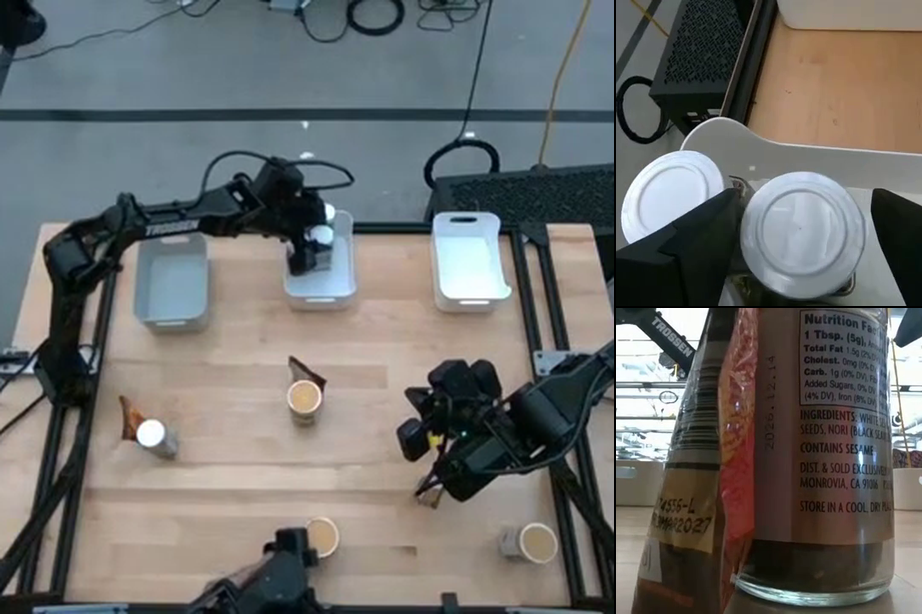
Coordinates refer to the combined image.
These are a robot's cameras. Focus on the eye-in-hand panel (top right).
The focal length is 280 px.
[request] Give the straight-line distance between the white-capped jar at (802, 223) and the tool tip. Reply in plain English.
[reply] The white-capped jar at (802, 223) lies roughly 2.2 centimeters from the fingertips.
